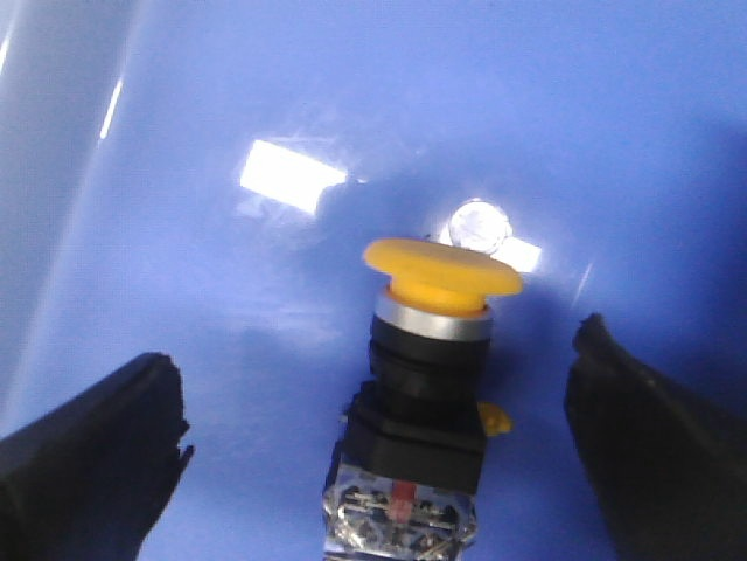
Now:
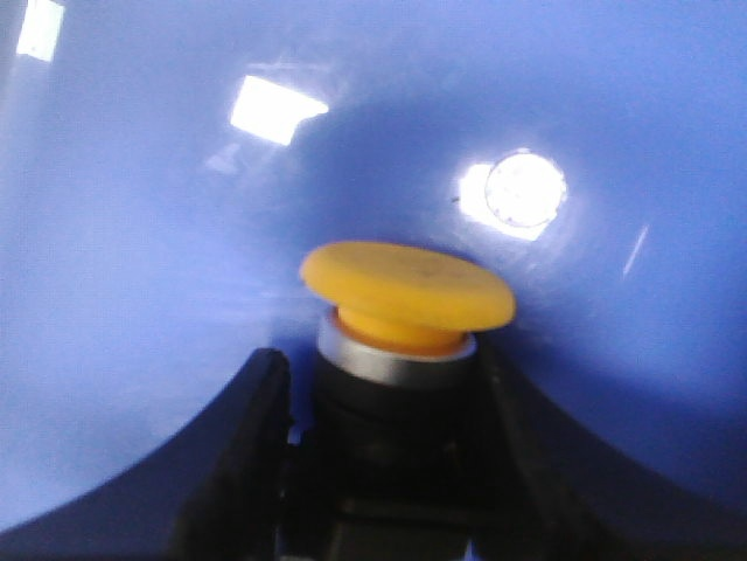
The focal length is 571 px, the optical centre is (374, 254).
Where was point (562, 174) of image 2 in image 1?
[506, 217]
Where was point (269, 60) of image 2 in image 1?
[288, 135]
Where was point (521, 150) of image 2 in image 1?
[474, 199]
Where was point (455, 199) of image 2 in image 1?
[427, 235]
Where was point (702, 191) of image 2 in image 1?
[608, 229]
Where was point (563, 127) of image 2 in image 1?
[504, 183]
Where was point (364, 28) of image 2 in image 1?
[359, 113]
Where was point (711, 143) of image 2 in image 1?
[612, 194]
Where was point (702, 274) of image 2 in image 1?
[612, 291]
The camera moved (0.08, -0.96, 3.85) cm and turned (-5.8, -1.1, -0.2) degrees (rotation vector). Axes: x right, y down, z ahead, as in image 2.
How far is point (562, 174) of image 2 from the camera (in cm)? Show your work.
In image 1: (506, 217)
Lens distortion: small
Without the rotation = (506, 217) rotated by (5.8, 1.1, 0.2) degrees = (519, 159)
Parallax in x = 519 - 562 = -43 px
Pixels from centre = 519 - 374 = 145 px
Depth = (focal length × move right - pixels from centre × move ahead) / parallax = (571 × 0.08 - 145 × 3.85) / (-43) = (45.68 - 558.25) / (-43) = -512.57 / (-43) = 11.9 cm
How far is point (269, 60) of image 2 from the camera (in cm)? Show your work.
In image 1: (288, 135)
Lens distortion: small
Without the rotation = (288, 135) rotated by (5.8, 1.1, 0.2) degrees = (298, 73)
Parallax in x = 298 - 269 = 29 px
Pixels from centre = 298 - 374 = -76 px
Depth = (focal length × move right - pixels from centre × move ahead) / parallax = (571 × 0.08 - (-76) × 3.85) / 29 = (45.68 - (-292.6)) / 29 = 338.28 / 29 = 11.7 cm
